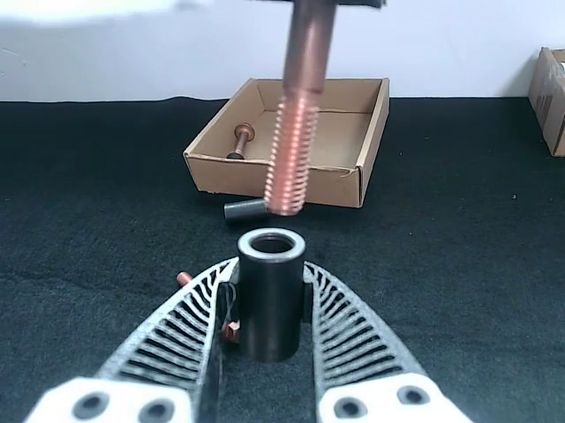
Question: Roughly how far is the black table near 458,264 from point 343,407 in the actual scene?
a) 92 mm
b) 214 mm
c) 140 mm
d) 60 mm
Answer: b

Question: hey which is further back, point 214,248 or the black table near 458,264
a) the black table near 458,264
b) point 214,248
Answer: b

Question: How far from the camera would you say the dark sleeve near 270,308 is?
a) 116 mm
b) 325 mm
c) 543 mm
d) 194 mm
Answer: a

